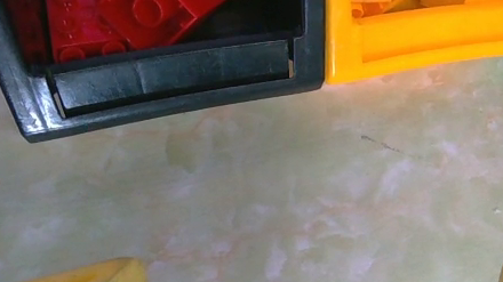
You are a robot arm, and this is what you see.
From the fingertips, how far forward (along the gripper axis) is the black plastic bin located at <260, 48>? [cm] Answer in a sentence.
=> Along the gripper's pointing direction, the black plastic bin located at <260, 48> lies ahead of the fingertips by 10.4 cm.
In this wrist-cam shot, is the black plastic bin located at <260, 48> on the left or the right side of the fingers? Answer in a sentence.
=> To bring the tool in line with the black plastic bin located at <260, 48>, nudge it left.
